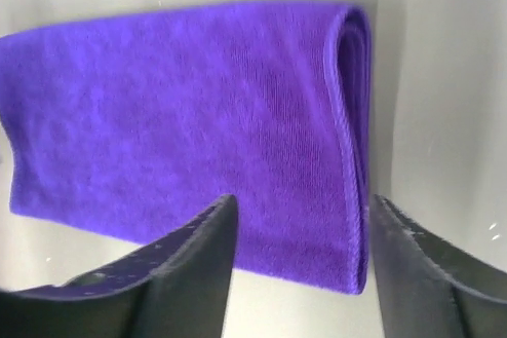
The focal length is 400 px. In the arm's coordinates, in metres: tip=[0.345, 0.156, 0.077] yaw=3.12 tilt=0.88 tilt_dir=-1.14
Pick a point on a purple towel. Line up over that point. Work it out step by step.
Purple towel: pixel (139, 118)
Going straight down, the gripper lands at: (351, 181)
Error right in the image ≈ -0.143 m
Error up in the image ≈ 0.027 m
Image right, in the arm's axes = (cos(yaw), sin(yaw)) = (cos(3.12), sin(3.12)) = (-1.000, 0.022)
Image up, in the arm's axes = (-sin(yaw), cos(yaw)) = (-0.022, -1.000)
Move = error right * image right + error up * image up = -0.143 * (-1.000, 0.022) + 0.027 * (-0.022, -1.000) = (0.142, -0.030) m
New position = tip + move = (0.345, 0.156) + (0.142, -0.030) = (0.487, 0.126) m
Length of the move = sqrt(0.142^2 + (-0.030)^2) = 0.145 m
Lined up before moving (within 0.02 m)? 0.145 >= 0.02, so no
